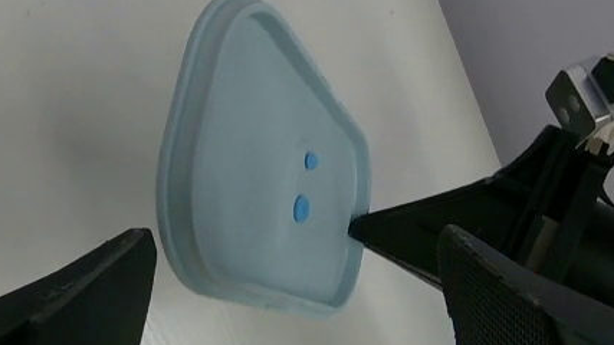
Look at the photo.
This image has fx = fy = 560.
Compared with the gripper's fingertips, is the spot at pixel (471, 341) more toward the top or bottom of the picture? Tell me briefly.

The spot at pixel (471, 341) is closer to the bottom edge than the gripper's fingertips.

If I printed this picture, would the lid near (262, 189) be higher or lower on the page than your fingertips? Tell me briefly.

The lid near (262, 189) is higher in the picture.

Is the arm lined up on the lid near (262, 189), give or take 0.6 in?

No.

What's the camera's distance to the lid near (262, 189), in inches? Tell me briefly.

Close to 8.1 in.

